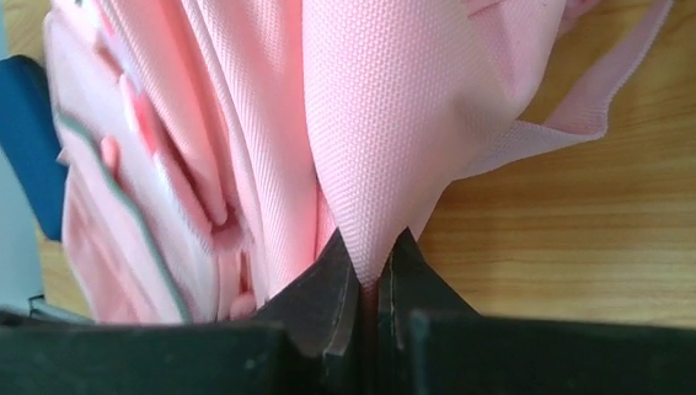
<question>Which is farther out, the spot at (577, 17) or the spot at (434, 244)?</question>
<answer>The spot at (434, 244)</answer>
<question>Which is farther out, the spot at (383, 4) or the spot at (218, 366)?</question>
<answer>The spot at (383, 4)</answer>
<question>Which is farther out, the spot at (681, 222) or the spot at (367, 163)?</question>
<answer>The spot at (681, 222)</answer>
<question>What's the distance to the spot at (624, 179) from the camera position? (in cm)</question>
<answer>18.8 centimetres</answer>
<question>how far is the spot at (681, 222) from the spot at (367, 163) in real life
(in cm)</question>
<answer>13.7 centimetres</answer>
